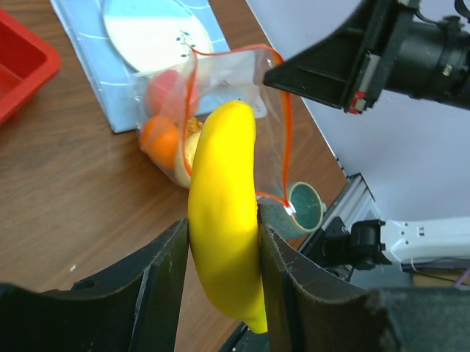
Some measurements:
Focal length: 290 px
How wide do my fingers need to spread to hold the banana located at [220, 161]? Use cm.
About 3.3 centimetres.
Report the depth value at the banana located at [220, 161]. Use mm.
About 138 millimetres.
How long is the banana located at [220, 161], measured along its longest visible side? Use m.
About 0.105 metres.
